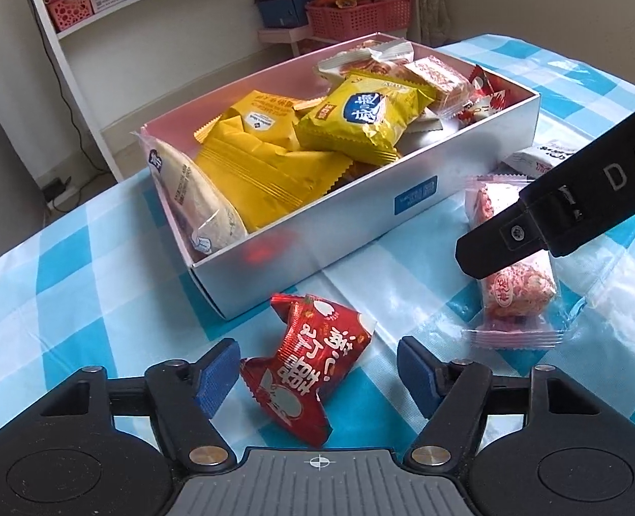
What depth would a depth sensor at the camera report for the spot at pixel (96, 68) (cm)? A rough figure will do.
It's roughly 88 centimetres from the lens.
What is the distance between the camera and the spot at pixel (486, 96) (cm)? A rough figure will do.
It's about 25 centimetres away.
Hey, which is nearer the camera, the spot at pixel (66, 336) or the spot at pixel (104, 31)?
The spot at pixel (66, 336) is closer.
